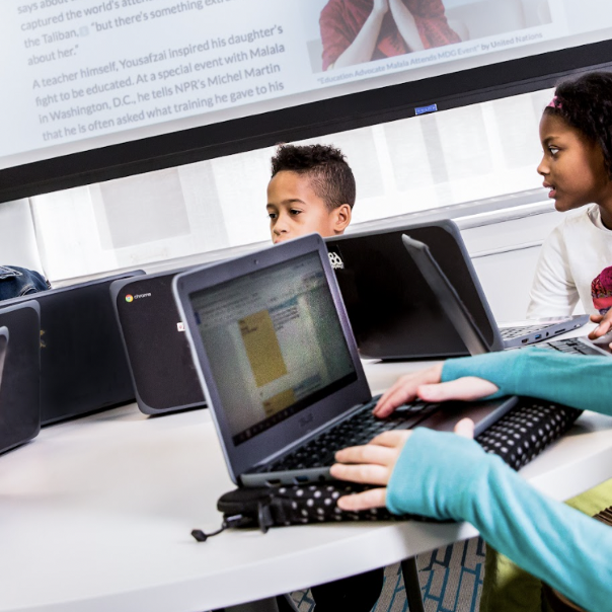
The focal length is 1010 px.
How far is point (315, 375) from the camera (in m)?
1.176
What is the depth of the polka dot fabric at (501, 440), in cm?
101.5
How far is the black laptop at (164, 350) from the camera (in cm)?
168.9
